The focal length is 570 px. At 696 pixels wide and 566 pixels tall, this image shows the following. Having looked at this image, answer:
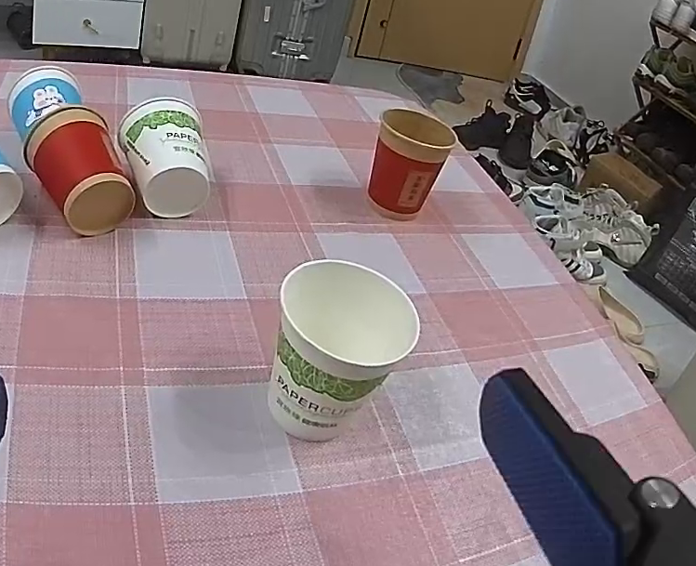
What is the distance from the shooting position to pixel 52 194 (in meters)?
0.38

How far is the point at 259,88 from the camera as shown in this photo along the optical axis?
69.1cm

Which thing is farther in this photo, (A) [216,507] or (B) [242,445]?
(B) [242,445]

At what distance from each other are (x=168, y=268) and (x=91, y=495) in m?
0.19

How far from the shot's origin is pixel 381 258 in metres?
0.48

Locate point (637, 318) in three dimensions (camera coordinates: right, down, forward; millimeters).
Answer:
(786, 116, 1405)

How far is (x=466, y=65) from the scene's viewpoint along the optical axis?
265.2cm

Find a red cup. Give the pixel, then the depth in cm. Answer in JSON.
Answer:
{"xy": [409, 169], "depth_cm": 49.5}

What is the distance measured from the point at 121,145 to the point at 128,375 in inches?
8.71

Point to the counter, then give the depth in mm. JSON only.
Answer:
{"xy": [91, 513], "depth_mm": 248}

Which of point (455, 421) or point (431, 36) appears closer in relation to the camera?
point (455, 421)

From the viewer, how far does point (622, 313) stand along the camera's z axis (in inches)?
53.66

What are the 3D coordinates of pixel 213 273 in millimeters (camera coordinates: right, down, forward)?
(-97, -6, 408)

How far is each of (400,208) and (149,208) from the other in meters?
0.23

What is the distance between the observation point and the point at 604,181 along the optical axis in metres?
1.78

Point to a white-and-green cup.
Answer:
(342, 355)

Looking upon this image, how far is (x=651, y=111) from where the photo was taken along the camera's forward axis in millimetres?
1862

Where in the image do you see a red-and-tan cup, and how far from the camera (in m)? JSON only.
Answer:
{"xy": [82, 178], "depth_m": 0.368}

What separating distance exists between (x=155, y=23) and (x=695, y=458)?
1744 millimetres

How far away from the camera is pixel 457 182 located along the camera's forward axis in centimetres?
63.3
